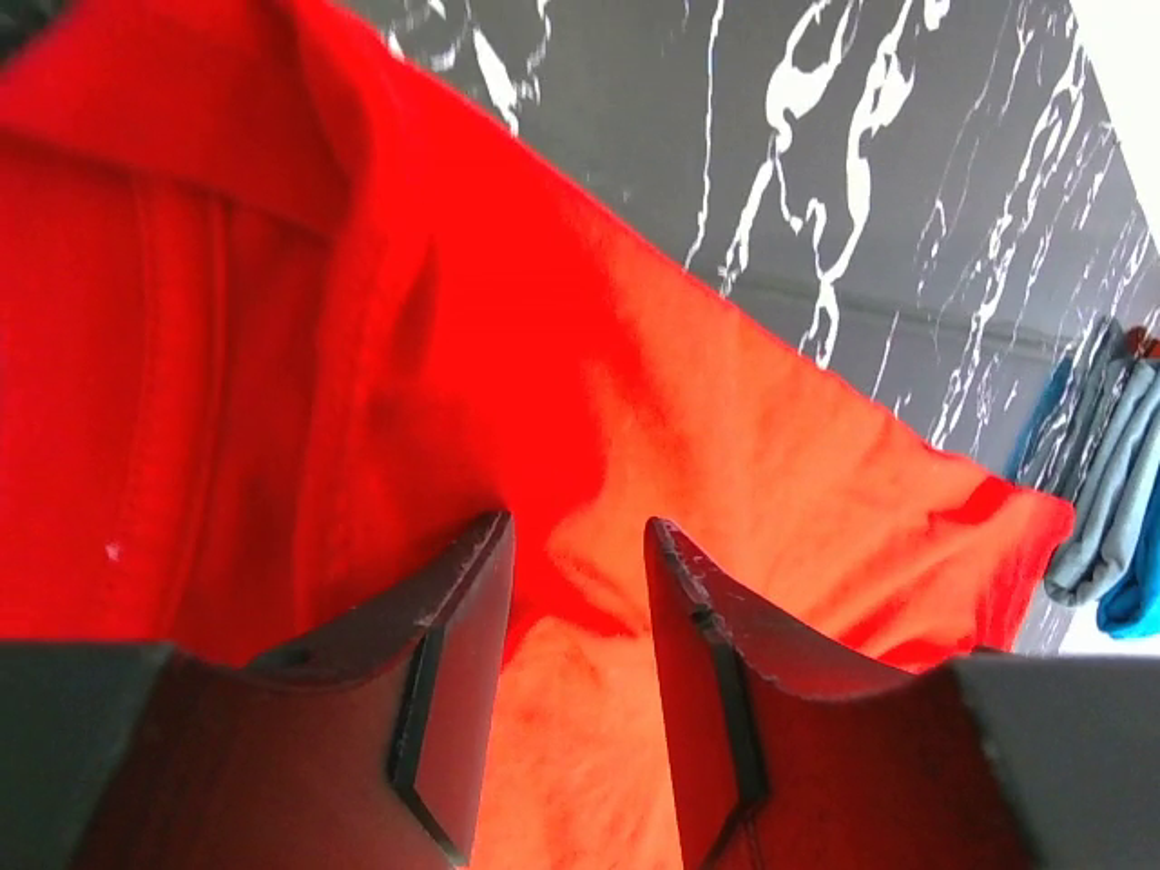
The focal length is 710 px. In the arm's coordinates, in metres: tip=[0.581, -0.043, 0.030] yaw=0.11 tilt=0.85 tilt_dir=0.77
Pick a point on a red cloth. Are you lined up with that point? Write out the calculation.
Red cloth: at (316, 321)
Going straight down, the gripper lands at: (557, 524)
Error right in the image ≈ -0.045 m
Error up in the image ≈ 0.049 m
Image right, in the arm's axes = (cos(yaw), sin(yaw)) = (cos(0.11), sin(0.11)) = (0.994, 0.110)
Image up, in the arm's axes = (-sin(yaw), cos(yaw)) = (-0.110, 0.994)
Move = error right * image right + error up * image up = -0.045 * (0.994, 0.110) + 0.049 * (-0.110, 0.994) = (-0.050, 0.044) m
Goal = tip + move = (0.581, -0.043) + (-0.050, 0.044) = (0.531, 0.001) m
Length of the move = sqrt((-0.050)^2 + 0.044^2) = 0.067 m
Lined up (within 0.02 m)? 0.067 >= 0.02, so no
